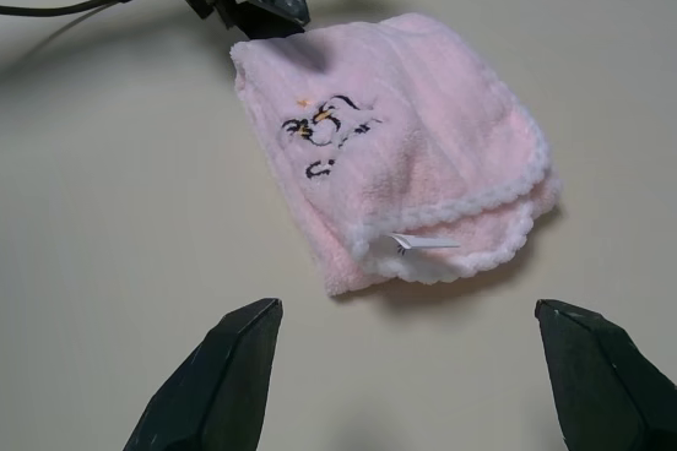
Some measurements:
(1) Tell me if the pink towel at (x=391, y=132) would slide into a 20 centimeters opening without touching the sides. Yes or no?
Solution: yes
